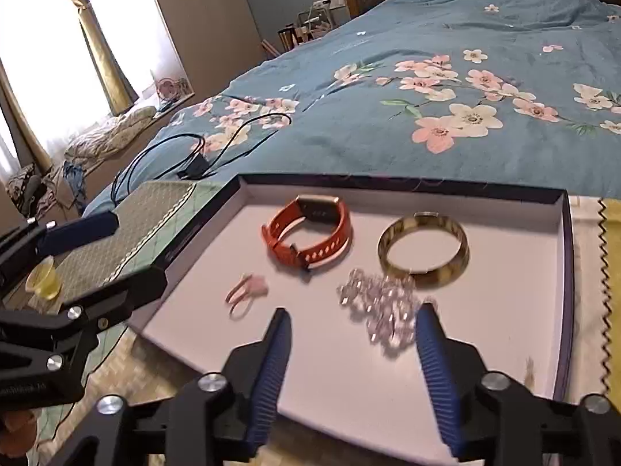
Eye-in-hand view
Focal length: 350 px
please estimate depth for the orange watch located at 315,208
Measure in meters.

0.284 m from the camera.

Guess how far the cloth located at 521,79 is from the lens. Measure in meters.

0.645 m, roughly.

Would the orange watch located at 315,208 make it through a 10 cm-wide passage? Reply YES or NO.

YES

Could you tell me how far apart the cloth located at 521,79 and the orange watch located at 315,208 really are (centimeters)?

Estimated: 61.3 cm.

